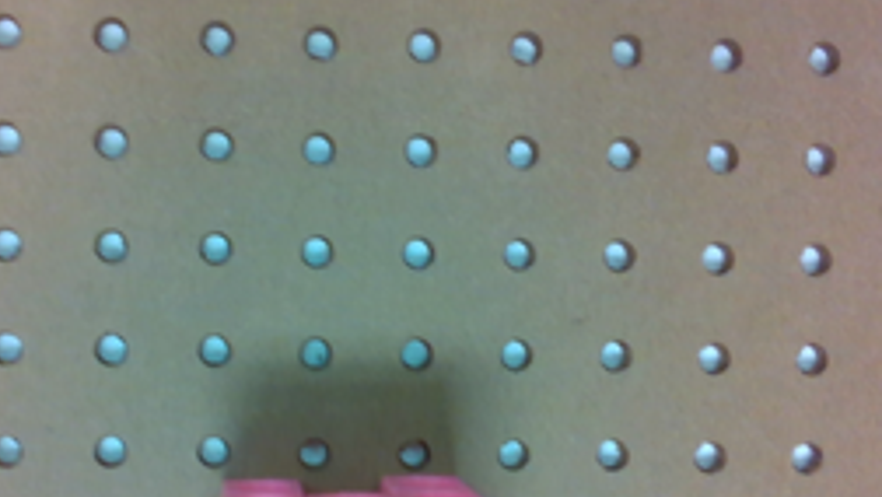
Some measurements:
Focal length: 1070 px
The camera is 10.5 inches above the work surface.
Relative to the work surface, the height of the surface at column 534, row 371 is 0.0 inches.
